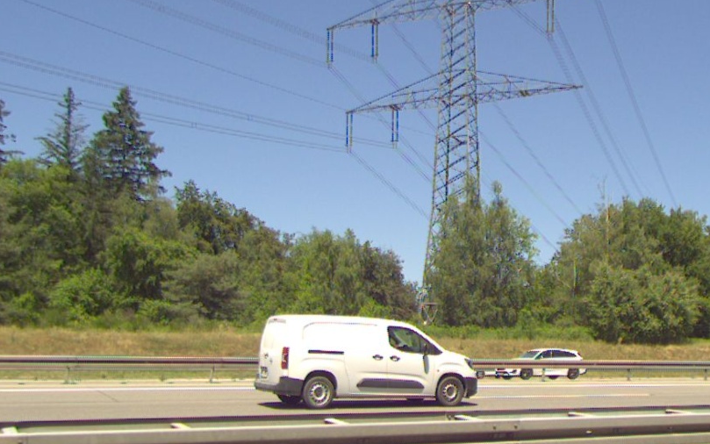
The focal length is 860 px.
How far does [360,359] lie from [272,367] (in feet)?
6.11

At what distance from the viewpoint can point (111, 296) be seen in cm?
7736

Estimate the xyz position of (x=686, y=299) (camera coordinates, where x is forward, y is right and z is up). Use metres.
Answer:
(77.74, 30.64, -6.81)

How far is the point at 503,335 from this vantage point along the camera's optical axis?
233 feet

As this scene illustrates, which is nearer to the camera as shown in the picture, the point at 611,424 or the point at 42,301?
the point at 611,424

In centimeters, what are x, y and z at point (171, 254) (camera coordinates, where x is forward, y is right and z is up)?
(7540, -1558, -288)

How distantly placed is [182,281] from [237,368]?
58.1 meters

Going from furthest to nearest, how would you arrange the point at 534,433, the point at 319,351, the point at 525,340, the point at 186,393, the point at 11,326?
the point at 525,340
the point at 11,326
the point at 319,351
the point at 186,393
the point at 534,433

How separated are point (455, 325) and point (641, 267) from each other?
63.4 ft

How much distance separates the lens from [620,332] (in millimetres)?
75187

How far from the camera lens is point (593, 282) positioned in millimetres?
75977

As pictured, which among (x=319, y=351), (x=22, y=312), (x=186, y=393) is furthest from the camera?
(x=22, y=312)

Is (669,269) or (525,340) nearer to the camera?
(525,340)

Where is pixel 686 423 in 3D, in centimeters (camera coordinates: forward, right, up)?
(829, 332, -193)

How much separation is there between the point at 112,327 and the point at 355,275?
81.2ft

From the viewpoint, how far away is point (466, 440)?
723 centimetres

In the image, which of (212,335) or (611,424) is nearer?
(611,424)

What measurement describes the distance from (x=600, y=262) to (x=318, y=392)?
62150mm

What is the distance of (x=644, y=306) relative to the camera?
248ft

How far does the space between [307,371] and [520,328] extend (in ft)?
197

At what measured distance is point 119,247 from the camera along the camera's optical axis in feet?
248

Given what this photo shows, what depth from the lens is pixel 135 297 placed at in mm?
75905

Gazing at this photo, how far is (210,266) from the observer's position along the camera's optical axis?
240 feet
